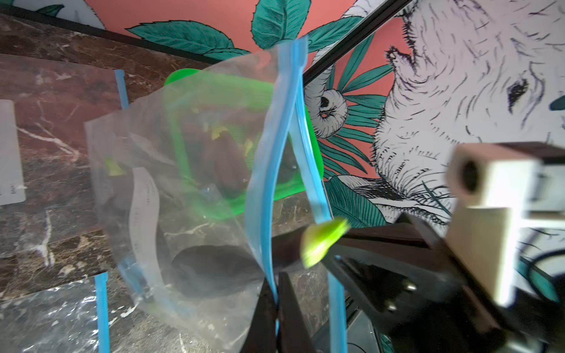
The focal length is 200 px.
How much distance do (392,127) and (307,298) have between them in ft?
1.689

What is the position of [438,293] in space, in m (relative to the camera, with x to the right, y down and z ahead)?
(0.096, 0.068, 0.117)

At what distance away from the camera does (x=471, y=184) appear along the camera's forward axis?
10.7 centimetres

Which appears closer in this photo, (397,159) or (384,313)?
(384,313)

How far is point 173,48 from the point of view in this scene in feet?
1.563

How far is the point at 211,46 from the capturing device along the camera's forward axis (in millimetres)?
534

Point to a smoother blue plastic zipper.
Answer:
(260, 189)

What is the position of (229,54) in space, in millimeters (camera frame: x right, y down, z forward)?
(-140, -320, 579)

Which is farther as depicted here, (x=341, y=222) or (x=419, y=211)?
(x=419, y=211)

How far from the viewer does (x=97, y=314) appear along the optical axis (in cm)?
28.5

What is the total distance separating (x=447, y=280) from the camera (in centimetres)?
11.3

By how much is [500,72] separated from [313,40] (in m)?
0.456

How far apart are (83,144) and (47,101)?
2.96 inches

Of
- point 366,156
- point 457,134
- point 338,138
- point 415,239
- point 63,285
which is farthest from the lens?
point 338,138

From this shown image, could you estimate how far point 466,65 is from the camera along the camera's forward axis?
46.0 centimetres

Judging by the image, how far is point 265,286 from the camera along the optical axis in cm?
8.3

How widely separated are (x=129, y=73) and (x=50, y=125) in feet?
0.514

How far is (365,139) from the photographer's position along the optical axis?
651 mm
